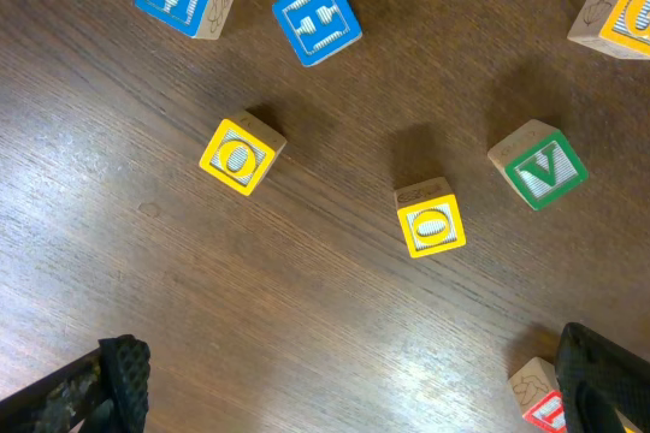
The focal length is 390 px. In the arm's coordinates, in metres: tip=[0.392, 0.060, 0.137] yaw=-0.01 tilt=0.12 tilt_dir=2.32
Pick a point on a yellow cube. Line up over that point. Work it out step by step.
Yellow cube: at (247, 144)
Spot straight below the gripper: (358, 185)
Error right in the picture ≈ -0.055 m
Error up in the picture ≈ 0.028 m
Picture right, in the arm's axes = (cos(yaw), sin(yaw)) = (cos(-0.01), sin(-0.01)) = (1.000, -0.010)
Picture up, in the arm's axes = (-sin(yaw), cos(yaw)) = (0.010, 1.000)
Move = error right × picture right + error up × picture up = -0.055 × (1.000, -0.010) + 0.028 × (0.010, 1.000) = (-0.055, 0.029) m
Goal = tip + move = (0.392, 0.060) + (-0.055, 0.029) = (0.337, 0.089) m
Distance to move = √((-0.055)² + 0.029²) = 0.062 m
Lined up already (within 0.02 m)? 0.062 ≥ 0.02, so no
